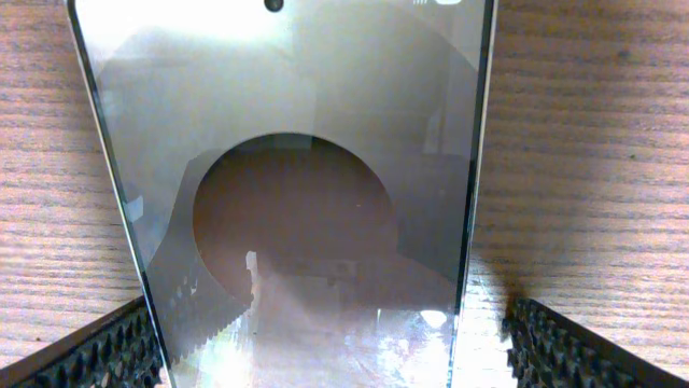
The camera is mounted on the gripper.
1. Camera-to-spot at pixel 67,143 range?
8.0 cm.
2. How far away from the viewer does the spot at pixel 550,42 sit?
7.1 cm.
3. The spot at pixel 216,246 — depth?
8.5 cm.
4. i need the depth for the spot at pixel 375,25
6.6 cm.
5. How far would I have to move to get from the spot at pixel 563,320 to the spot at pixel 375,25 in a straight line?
7.7 cm.
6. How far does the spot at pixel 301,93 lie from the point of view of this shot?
7.1 cm.
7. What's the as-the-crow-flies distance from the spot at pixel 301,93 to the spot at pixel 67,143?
5.7 cm.
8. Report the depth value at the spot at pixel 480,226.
8.5 cm.
